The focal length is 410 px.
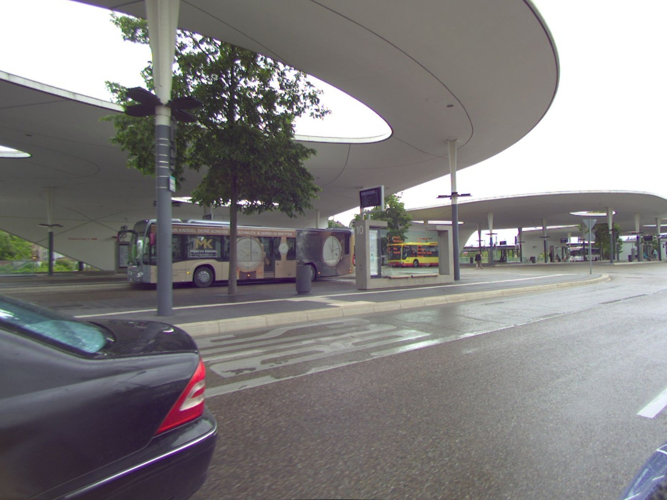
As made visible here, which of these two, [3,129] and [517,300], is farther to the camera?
[3,129]

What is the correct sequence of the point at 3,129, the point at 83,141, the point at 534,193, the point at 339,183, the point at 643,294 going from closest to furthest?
the point at 643,294
the point at 3,129
the point at 83,141
the point at 339,183
the point at 534,193

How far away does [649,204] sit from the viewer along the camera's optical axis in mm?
51606

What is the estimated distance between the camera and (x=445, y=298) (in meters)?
11.9

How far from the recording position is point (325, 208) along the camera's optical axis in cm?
4749

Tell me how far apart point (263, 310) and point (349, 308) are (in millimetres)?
1999

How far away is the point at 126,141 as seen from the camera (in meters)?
12.5

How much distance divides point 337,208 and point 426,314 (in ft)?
128

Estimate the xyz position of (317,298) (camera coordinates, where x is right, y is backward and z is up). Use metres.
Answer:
(-0.44, -11.74, -1.32)

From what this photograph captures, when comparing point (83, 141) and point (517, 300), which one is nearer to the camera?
point (517, 300)

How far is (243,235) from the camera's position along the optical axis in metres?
20.2

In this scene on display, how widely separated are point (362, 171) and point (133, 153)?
17.7 meters

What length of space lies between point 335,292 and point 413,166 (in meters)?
16.2

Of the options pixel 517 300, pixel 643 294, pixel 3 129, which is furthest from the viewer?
pixel 3 129

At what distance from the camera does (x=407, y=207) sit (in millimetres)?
55663

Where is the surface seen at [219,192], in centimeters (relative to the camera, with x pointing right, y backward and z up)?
(-393, -1440, 193)

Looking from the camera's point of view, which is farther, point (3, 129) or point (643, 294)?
point (3, 129)

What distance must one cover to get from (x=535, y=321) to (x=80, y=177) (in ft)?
97.6

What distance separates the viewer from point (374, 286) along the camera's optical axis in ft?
50.2

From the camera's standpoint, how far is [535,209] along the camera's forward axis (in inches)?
2089

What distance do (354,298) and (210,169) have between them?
21.2 feet

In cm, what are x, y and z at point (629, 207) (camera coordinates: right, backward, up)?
(3819, -5294, 530)

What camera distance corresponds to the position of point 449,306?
1095cm
